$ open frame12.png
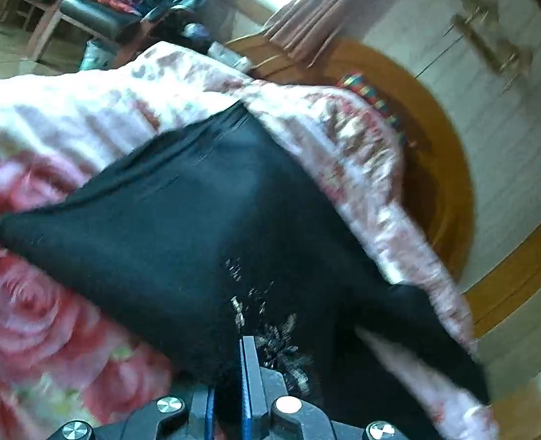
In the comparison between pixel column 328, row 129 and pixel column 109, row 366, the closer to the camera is pixel column 109, row 366.
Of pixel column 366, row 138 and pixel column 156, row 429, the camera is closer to pixel column 156, row 429.
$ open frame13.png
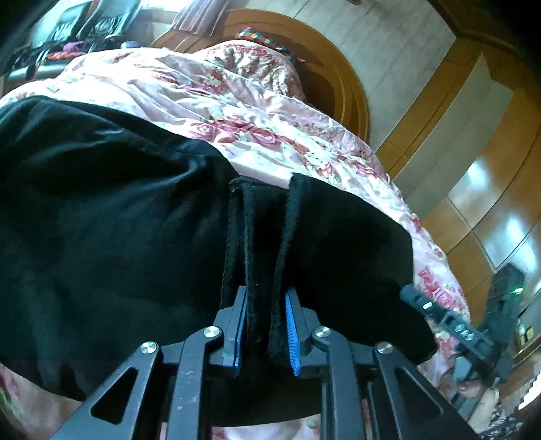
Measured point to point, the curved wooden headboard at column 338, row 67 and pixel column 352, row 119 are 53.4 cm apart.
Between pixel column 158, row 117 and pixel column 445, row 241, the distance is 165.3 cm.
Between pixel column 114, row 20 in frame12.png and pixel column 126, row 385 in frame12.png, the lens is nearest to pixel column 126, row 385 in frame12.png.
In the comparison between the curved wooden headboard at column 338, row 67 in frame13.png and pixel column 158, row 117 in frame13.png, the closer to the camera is pixel column 158, row 117 in frame13.png.
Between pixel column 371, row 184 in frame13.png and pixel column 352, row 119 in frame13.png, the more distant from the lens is pixel column 352, row 119 in frame13.png.
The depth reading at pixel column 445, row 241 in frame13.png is 106.1 cm.
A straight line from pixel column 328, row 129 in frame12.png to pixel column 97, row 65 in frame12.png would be 126.5 cm long.
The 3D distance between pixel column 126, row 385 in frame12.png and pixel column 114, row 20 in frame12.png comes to 160.2 cm.
